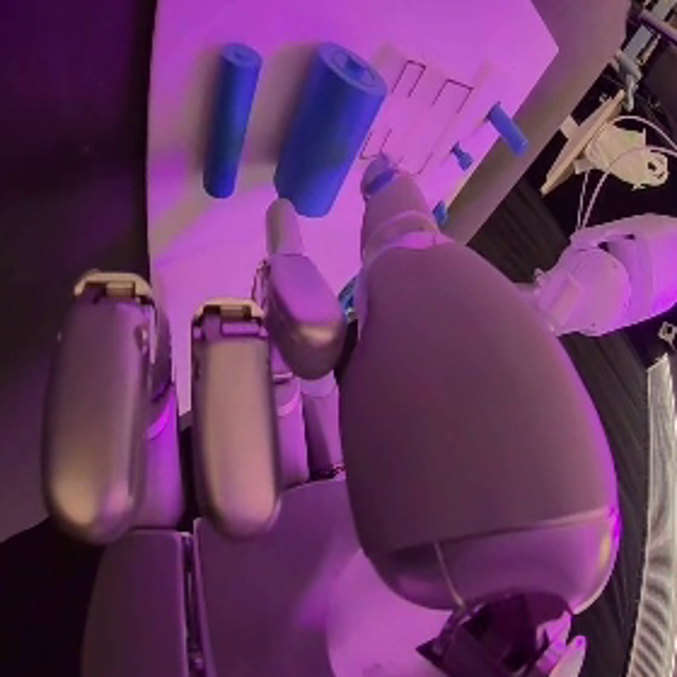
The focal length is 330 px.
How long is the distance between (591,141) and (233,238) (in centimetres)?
182.1

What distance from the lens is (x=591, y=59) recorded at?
1.112 feet

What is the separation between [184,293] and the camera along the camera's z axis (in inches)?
7.11

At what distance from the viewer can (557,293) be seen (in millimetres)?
341

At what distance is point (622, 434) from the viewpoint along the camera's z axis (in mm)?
1524

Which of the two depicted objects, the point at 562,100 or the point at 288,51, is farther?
the point at 562,100

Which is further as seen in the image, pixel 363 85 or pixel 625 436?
pixel 625 436

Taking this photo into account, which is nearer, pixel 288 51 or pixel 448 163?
pixel 288 51

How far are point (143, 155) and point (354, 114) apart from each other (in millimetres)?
83

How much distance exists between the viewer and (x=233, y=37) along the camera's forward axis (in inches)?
3.42

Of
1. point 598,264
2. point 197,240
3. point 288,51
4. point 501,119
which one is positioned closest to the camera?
point 288,51

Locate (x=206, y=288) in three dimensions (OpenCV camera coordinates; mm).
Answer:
(-82, -23, 192)

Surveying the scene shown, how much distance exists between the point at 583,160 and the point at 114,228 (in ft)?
6.38

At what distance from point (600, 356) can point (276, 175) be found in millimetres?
2359

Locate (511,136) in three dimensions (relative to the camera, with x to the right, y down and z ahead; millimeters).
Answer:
(152, -139, 236)

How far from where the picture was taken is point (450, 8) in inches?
5.10

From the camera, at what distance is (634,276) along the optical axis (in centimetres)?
30.3

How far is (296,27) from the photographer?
0.319 ft

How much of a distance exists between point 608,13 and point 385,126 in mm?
423

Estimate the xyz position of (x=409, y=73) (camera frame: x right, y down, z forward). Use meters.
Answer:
(0.035, -0.106, 0.137)

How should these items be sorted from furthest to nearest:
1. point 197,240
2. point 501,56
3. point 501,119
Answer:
point 501,119
point 501,56
point 197,240

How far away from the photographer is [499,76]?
0.21 m

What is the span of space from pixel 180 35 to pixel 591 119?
1794 mm
